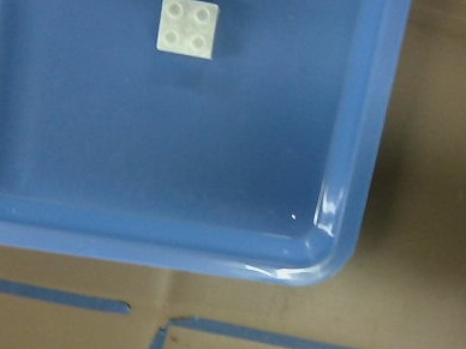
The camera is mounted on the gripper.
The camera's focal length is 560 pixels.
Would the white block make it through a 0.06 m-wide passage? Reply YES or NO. YES
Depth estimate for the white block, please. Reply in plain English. It's about 0.359 m away.
